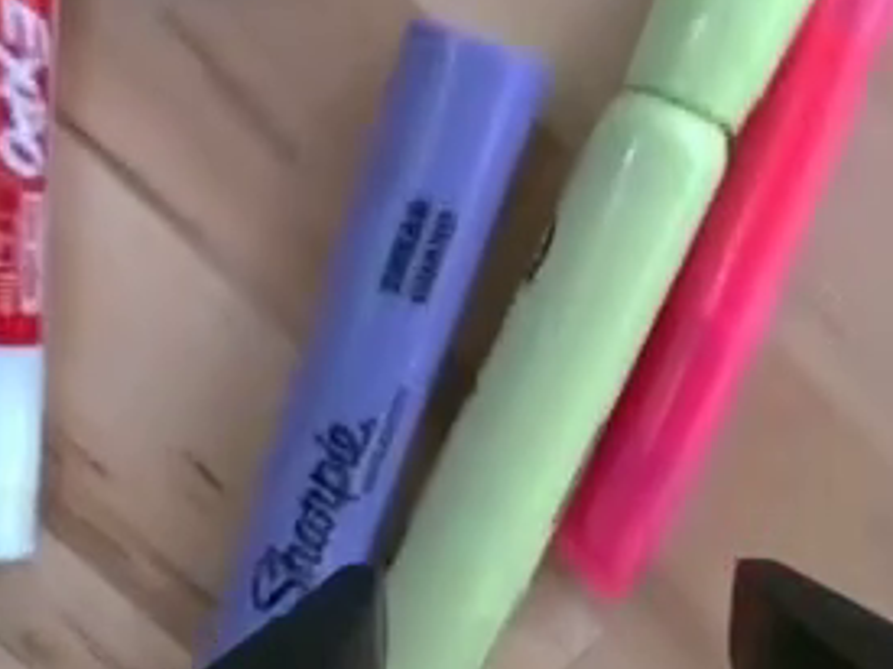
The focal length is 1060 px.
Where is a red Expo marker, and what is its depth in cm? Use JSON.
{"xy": [4, 180], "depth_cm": 13.1}
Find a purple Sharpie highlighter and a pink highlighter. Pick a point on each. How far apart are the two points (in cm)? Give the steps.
Purple Sharpie highlighter: at (381, 326), depth: about 12.6 cm
Pink highlighter: at (732, 261), depth: about 13.0 cm
Gap across the image: about 4.4 cm
Depth gap = 13.0 - 12.6 = 0.4 cm
Total distance = sqrt(gap across the image^2 + depth gap^2) = sqrt(4.4^2 + 0.4^2) = 4.4 cm
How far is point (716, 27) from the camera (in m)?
0.119
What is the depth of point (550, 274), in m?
0.126
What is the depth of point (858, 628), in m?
0.087
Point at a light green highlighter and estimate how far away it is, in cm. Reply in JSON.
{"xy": [589, 326], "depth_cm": 12.6}
